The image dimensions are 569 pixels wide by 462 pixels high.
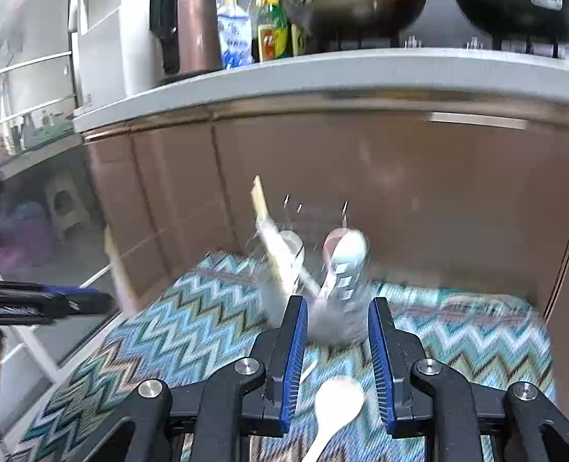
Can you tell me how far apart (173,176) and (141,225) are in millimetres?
230

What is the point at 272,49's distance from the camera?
0.757 m

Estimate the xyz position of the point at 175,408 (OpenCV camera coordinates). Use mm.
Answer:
(-30, 45, 70)

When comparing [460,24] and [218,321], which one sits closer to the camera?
[218,321]

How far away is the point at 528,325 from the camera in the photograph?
1.080ft

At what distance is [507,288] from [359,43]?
1.920 ft

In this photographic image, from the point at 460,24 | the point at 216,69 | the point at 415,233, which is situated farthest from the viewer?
the point at 460,24

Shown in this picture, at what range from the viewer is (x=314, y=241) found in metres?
0.403

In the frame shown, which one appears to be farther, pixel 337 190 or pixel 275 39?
pixel 275 39

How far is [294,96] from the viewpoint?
0.413 meters

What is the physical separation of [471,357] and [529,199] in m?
0.216

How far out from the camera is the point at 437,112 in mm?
330

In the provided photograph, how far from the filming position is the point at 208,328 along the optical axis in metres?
0.450

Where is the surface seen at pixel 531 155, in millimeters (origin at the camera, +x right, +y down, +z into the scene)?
(293, -92, 292)

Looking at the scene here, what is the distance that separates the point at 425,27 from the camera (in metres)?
0.706

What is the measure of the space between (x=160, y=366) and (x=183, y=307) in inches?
4.90

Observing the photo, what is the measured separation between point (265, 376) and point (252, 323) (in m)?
0.385

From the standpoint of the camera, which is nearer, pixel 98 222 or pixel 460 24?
pixel 460 24

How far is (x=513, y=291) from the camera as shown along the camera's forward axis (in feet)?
1.261

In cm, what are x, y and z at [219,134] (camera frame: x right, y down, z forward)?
(-11.1, -15.9, 51.1)

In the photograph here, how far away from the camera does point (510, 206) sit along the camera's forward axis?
33.6cm

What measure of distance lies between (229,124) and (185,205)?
0.734 ft

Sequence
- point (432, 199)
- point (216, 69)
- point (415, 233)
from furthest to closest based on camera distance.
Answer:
point (216, 69) > point (415, 233) > point (432, 199)
